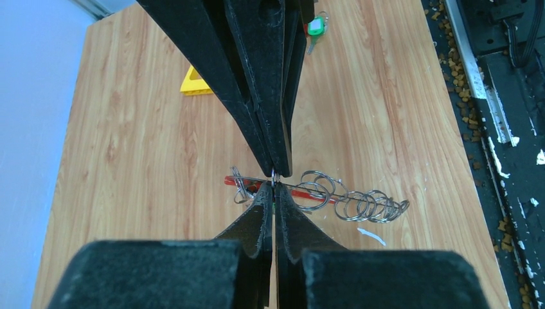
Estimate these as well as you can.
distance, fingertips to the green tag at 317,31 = 32.7 centimetres
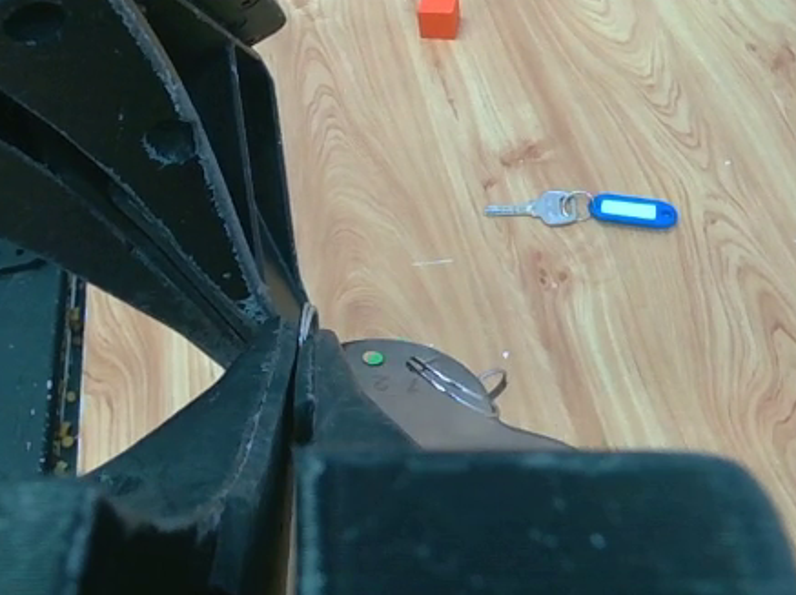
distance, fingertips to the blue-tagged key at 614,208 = 34.7 centimetres
